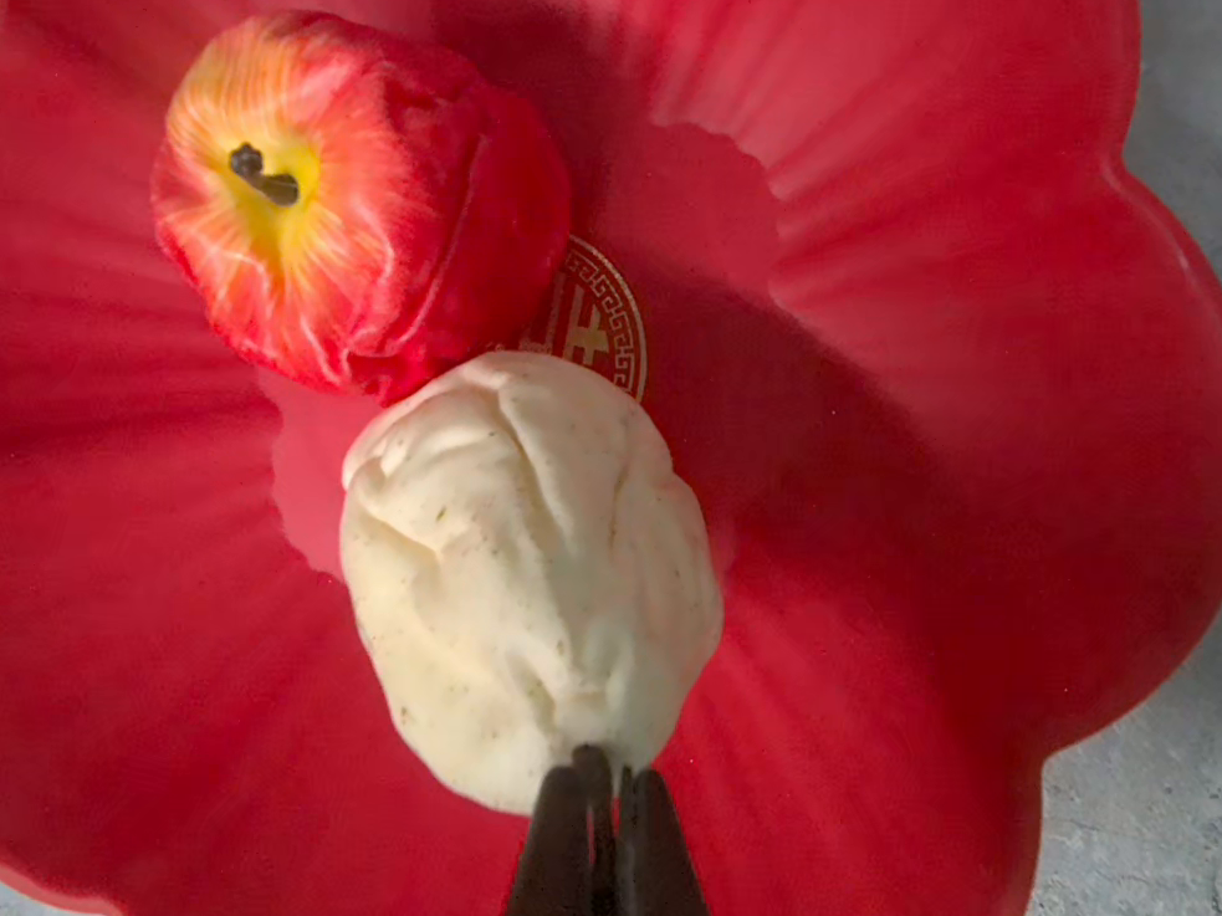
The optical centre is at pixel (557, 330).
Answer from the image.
1. Roughly where is the red apple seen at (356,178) relative to the camera, in inches? Use x right, y down, z forward for the axes and give x, y, z.
(-1.5, -0.9, 5.2)
